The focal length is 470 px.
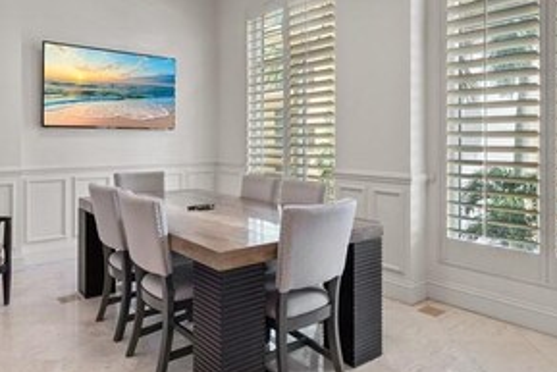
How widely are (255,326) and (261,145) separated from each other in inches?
124

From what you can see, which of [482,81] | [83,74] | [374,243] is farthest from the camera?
[83,74]

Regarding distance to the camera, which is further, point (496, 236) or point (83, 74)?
point (83, 74)

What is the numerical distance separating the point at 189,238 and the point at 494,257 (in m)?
2.15

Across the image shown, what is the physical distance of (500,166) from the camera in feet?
10.4

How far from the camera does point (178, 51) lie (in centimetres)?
517

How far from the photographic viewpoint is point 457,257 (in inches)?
136

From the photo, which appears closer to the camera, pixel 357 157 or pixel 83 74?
pixel 357 157

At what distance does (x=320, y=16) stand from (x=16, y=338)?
3.48 metres

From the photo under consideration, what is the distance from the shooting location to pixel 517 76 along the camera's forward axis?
3014 millimetres

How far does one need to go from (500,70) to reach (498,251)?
1.20m

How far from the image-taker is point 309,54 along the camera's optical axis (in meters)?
4.39

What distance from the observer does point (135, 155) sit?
496cm

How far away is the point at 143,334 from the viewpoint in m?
2.74

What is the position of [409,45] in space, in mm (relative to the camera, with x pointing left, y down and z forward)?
(-932, -1023, 3336)

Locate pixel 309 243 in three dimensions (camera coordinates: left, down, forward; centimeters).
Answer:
(-13, 24, 209)

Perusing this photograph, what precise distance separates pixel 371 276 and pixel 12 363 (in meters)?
2.00

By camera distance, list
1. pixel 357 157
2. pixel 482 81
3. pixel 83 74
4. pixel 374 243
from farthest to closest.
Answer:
pixel 83 74 > pixel 357 157 > pixel 482 81 > pixel 374 243

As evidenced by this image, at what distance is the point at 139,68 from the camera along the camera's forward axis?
4.83m

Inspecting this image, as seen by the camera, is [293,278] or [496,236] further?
[496,236]

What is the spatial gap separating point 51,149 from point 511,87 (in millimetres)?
3897

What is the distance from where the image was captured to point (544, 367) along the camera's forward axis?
8.68 feet

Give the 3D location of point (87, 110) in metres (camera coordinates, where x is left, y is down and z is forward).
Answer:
(1.89, -0.76, 4.51)
